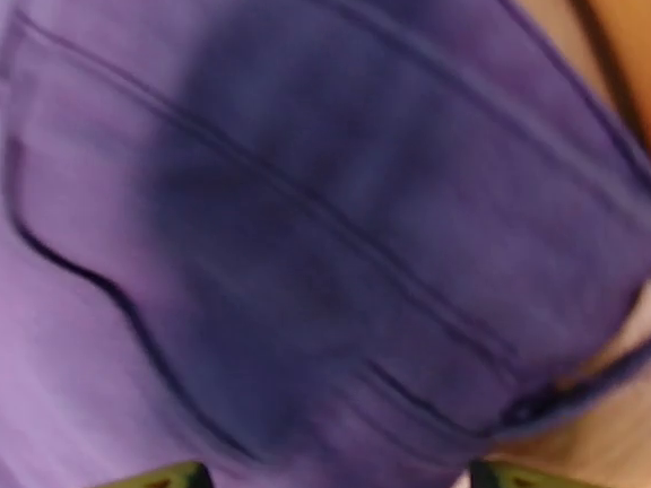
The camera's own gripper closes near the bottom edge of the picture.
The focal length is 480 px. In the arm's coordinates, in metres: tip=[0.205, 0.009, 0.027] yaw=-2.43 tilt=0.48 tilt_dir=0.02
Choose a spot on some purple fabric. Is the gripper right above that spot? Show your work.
Purple fabric: pixel (291, 220)
Where the gripper would land: (370, 459)
Error right in the picture ≈ -0.015 m
Error up in the picture ≈ 0.054 m
Picture right, in the arm's axes = (cos(yaw), sin(yaw)) = (cos(-2.43), sin(-2.43)) = (-0.757, -0.653)
Picture up, in the arm's axes = (-sin(yaw), cos(yaw)) = (0.653, -0.757)
Move = error right × picture right + error up × picture up = -0.015 × (-0.757, -0.653) + 0.054 × (0.653, -0.757) = (0.047, -0.031) m
Target = tip + move = (0.205, 0.009) + (0.047, -0.031) = (0.252, -0.022) m
Length of the move = √(0.047² + (-0.031)²) = 0.056 m
Lined up (within 0.02 m)? 0.056 ≥ 0.02, so no
